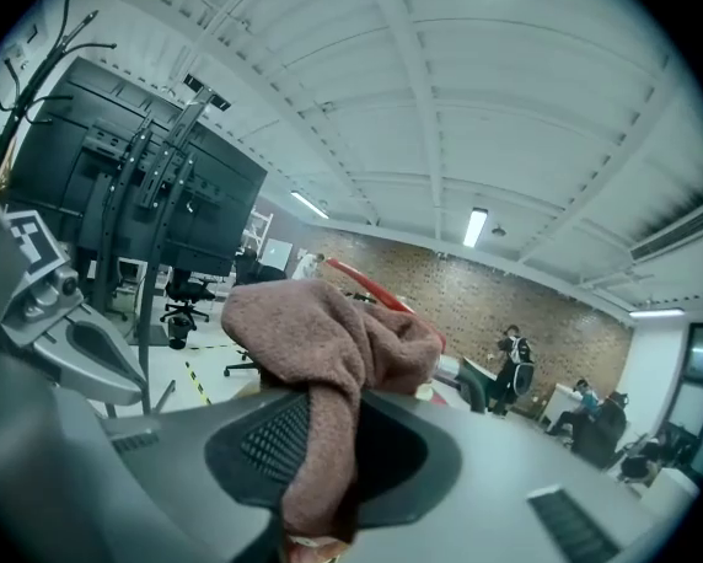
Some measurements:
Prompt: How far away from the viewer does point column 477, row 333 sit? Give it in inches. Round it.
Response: 122 inches.

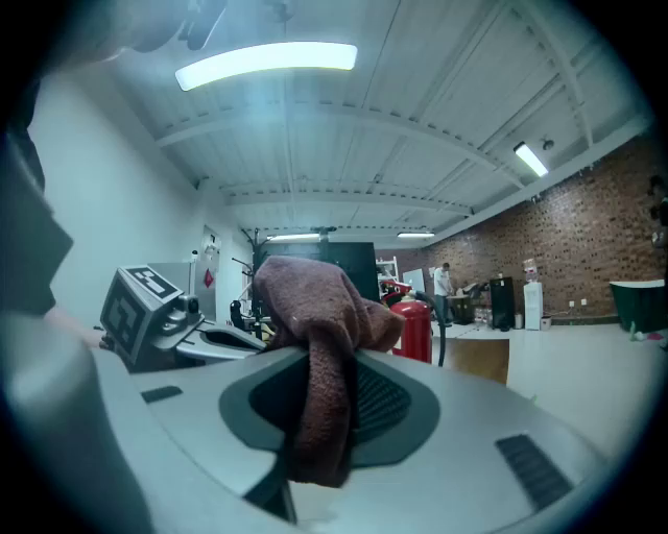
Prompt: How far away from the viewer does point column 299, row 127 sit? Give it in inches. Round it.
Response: 55 inches.

